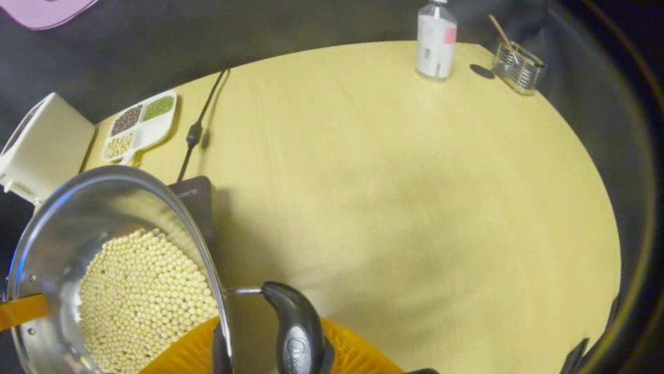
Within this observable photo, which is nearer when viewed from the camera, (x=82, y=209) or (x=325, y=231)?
(x=82, y=209)

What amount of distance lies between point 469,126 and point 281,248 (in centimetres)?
33.0

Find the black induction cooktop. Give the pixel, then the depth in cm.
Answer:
(200,197), 23.3 cm

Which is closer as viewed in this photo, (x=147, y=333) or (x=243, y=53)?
(x=147, y=333)

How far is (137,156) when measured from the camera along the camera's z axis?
1.099 feet

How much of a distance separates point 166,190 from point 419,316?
252mm

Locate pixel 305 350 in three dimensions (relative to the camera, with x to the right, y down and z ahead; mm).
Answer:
(-7, 76, 88)

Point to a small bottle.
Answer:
[435,36]

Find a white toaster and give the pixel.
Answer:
[40, 148]

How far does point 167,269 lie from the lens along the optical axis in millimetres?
173

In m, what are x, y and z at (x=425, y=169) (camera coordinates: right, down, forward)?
(0.117, -0.026, 0.307)

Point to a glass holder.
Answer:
[518, 65]

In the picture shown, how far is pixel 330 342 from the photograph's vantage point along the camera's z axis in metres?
0.10

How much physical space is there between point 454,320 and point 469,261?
0.236 ft

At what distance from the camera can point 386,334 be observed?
210 millimetres

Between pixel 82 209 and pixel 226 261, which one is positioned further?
pixel 226 261

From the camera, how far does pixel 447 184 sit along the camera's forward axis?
295 mm

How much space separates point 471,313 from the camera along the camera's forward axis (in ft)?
0.71

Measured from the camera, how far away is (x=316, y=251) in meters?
0.26

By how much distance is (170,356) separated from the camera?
0.221 feet

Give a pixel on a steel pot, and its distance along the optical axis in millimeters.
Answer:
(61, 237), 144 millimeters

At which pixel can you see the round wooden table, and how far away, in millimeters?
(392, 197), 289 millimeters

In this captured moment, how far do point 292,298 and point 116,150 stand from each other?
432mm
